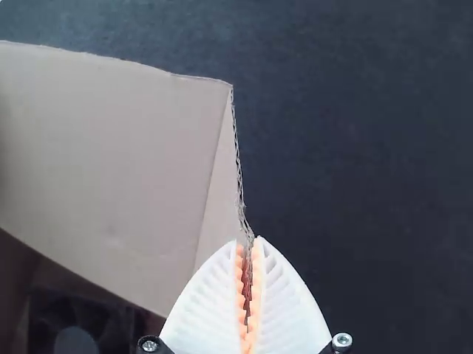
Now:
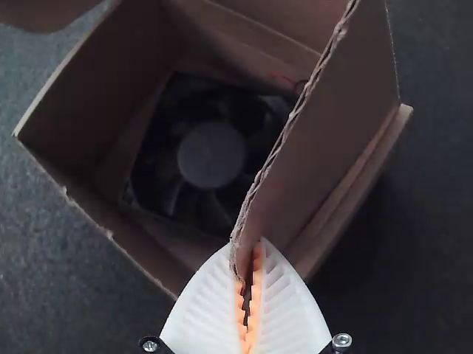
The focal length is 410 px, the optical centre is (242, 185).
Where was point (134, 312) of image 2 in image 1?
out of view
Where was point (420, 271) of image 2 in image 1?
out of view
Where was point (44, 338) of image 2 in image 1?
out of view
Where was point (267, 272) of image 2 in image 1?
moved
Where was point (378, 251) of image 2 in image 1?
out of view
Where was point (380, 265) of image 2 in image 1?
out of view
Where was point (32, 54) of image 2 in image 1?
out of view
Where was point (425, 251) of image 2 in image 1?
out of view
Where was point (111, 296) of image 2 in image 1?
out of view
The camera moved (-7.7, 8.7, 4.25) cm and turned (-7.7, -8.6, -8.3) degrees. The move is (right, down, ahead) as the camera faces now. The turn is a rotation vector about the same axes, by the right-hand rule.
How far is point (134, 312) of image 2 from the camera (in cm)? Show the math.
Match in image 1: out of view, so can't triangulate
Estimated depth: about 25.0 cm
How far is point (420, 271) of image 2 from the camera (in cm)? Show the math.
Match in image 1: out of view, so can't triangulate
Estimated depth: about 22.7 cm
